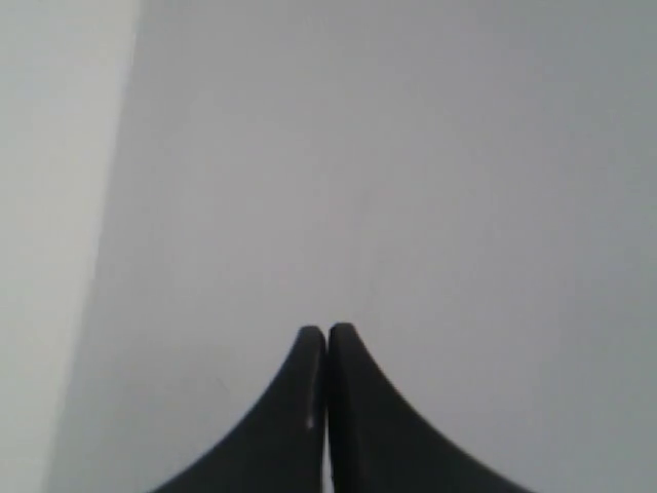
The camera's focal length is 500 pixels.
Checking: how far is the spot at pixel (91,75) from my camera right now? 18.1 inches
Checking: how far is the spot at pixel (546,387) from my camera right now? 14.1 inches
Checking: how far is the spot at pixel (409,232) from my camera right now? 15.6 inches
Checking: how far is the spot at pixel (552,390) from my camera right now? 14.1 inches
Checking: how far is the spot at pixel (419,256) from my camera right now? 15.4 inches
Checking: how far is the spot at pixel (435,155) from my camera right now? 16.2 inches
